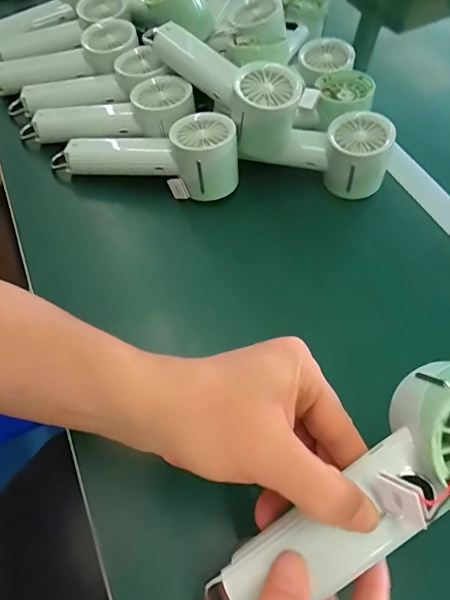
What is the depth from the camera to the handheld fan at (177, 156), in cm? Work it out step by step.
Opposite edges: (53, 158), (238, 156)
True size parallel to the image plane ≈ 18.3 cm
Apparent size = √((238 − 53)² + (158 − 156)²) = 185 px
Focal length ≈ 420 px
Depth = focal length × true size / apparent size = 420 × 18.3 / 185 = 41.5 cm
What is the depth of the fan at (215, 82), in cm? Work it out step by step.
Opposite edges: (142, 38), (299, 101)
True size parallel to the image plane ≈ 17.2 cm
Apparent size = √((299 − 142)² + (101 − 38)²) = 169 px
Depth = focal length × true size / apparent size = 420 × 17.2 / 169 = 42.7 cm
